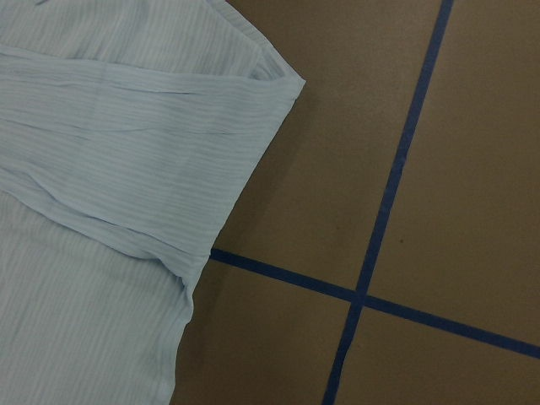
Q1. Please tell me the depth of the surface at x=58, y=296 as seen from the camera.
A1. ~323 millimeters.

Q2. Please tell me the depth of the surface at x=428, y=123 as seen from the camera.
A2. ~338 millimeters.

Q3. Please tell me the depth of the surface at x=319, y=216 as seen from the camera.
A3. ~332 millimeters.

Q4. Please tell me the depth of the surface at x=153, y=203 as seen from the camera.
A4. ~326 millimeters.

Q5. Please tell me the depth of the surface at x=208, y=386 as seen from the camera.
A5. ~322 millimeters.

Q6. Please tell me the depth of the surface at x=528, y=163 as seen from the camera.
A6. ~336 millimeters.

